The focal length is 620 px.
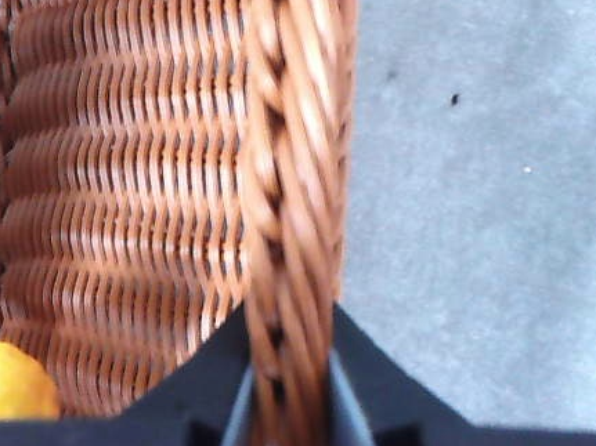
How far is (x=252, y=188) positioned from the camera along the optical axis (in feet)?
0.322

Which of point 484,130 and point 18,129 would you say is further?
point 18,129

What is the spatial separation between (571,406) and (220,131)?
148 mm

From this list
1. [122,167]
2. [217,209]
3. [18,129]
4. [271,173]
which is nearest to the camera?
[271,173]

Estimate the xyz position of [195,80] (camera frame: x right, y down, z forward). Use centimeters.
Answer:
(-3.2, -4.4, 19.1)

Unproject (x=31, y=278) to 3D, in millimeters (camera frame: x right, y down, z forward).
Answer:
(-99, 20, 233)

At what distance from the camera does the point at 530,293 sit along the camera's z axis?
0.711 ft

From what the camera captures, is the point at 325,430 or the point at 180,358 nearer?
the point at 325,430

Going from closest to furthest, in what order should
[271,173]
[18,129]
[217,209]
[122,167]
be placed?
[271,173] < [217,209] < [122,167] < [18,129]

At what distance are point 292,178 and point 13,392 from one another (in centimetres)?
13.3

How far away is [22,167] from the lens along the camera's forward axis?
239mm

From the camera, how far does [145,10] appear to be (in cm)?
20.4

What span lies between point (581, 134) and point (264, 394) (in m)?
0.159

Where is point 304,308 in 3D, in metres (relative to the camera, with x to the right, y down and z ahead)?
(0.001, 0.013, 0.098)

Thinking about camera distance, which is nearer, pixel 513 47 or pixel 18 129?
pixel 513 47

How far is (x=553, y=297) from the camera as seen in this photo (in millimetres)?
215

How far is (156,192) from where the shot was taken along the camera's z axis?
0.198 meters

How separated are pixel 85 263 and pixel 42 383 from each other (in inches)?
1.59

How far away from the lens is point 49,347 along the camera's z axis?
0.225 metres

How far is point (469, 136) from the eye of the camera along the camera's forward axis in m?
0.219

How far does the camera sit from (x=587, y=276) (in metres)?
0.212

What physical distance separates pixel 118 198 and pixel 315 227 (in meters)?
0.127
